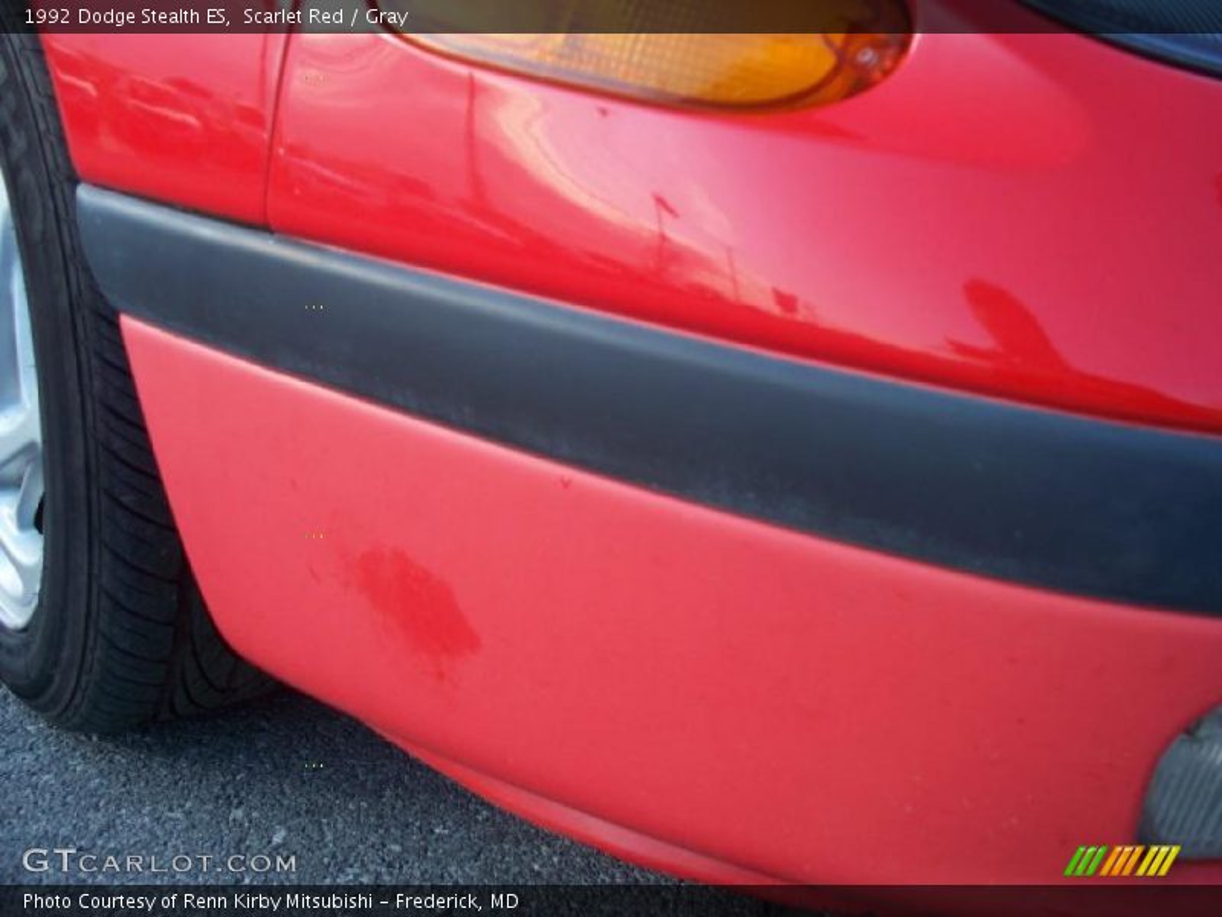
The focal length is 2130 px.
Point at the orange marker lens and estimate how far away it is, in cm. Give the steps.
Position in the image: (695, 64)
Opposite edges: (411, 37), (888, 69)
Span in the image = √((888 − 411)² + (69 − 37)²) = 478 px
Actual span ≈ 22.0 cm
Distance from the camera = focal length × actual span ÷ span in the image = 2130 × 22.0 ÷ 478 = 98.0 cm
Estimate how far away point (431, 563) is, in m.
1.103
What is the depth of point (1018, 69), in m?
0.966
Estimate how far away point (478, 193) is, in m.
1.018
